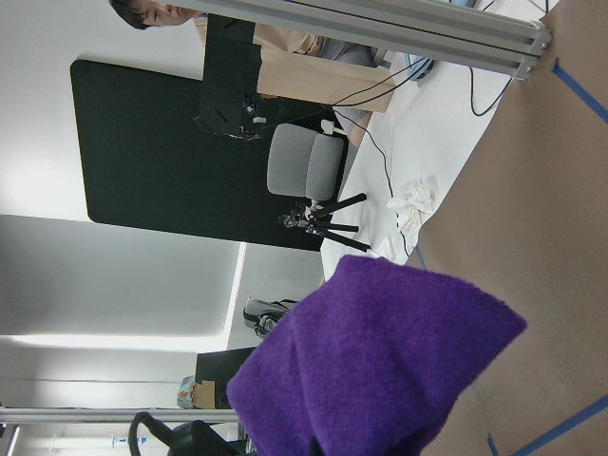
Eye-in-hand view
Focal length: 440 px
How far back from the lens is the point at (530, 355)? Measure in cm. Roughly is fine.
55
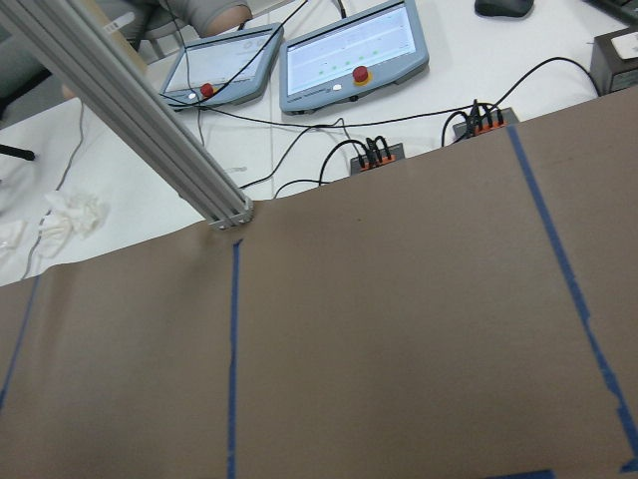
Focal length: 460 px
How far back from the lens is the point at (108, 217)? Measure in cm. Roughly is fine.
99
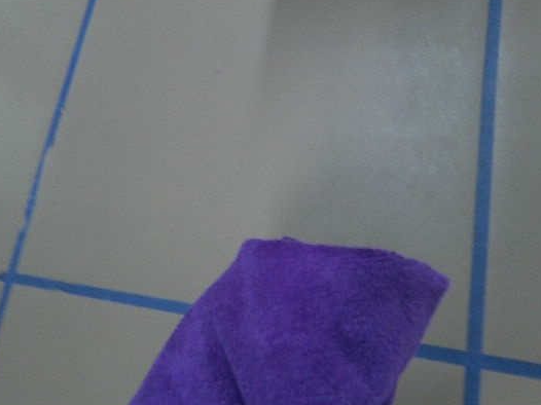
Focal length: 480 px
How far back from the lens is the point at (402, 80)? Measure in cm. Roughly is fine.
40
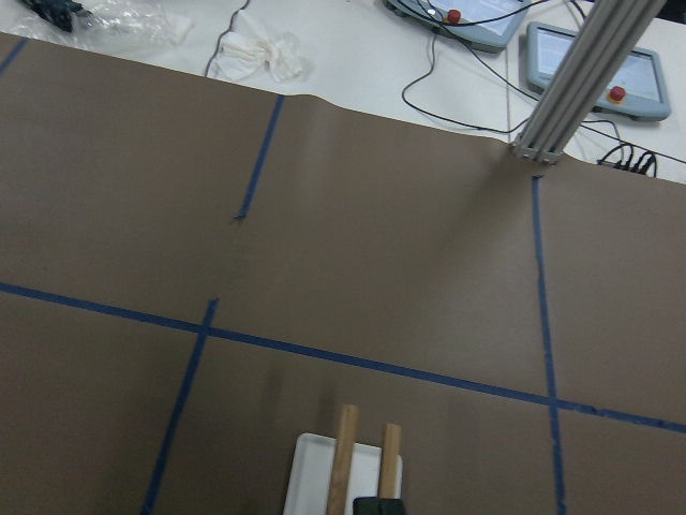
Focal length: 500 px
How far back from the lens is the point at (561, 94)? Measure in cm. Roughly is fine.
66
